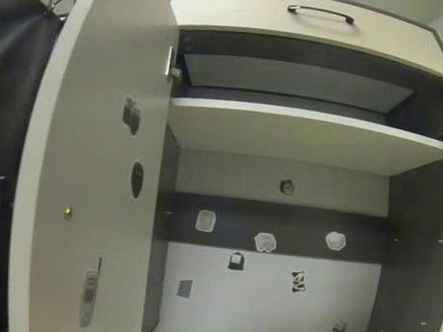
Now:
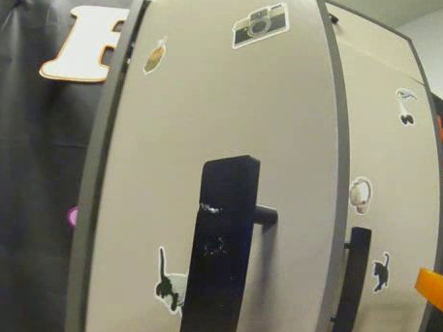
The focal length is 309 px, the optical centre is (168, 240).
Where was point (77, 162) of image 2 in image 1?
hidden
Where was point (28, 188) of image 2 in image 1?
hidden
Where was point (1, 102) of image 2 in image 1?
hidden
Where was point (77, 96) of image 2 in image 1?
hidden
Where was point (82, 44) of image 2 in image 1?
hidden
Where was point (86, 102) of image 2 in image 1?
hidden
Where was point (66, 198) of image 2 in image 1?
hidden
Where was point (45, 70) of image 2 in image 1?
hidden
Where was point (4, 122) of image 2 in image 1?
hidden
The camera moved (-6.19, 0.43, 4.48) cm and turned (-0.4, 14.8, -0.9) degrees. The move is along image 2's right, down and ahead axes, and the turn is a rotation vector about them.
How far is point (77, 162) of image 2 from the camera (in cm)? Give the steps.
Same point in image 1: hidden, so can't triangulate
Depth by eye ≈ 65.7 cm
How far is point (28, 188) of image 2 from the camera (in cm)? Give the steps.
Same point in image 1: hidden, so can't triangulate
Depth by eye ≈ 64.7 cm
